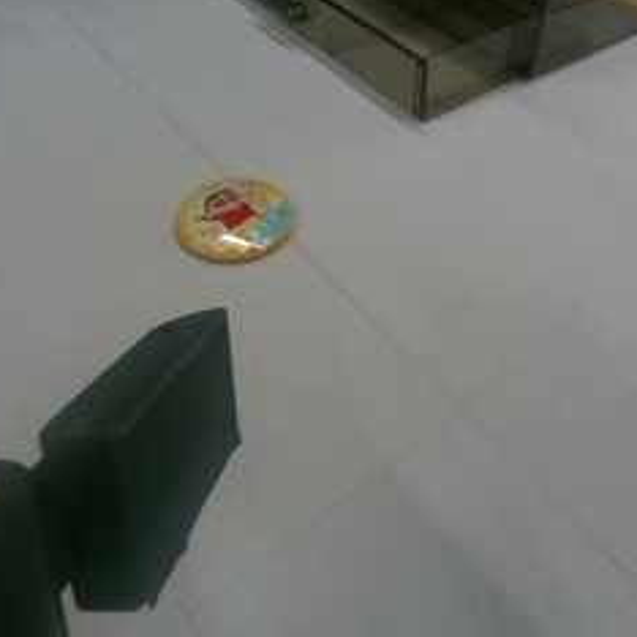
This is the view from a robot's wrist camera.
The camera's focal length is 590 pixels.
Can I get the width of the round badge at (232, 216) (mm)? A rough figure will do.
=> 44
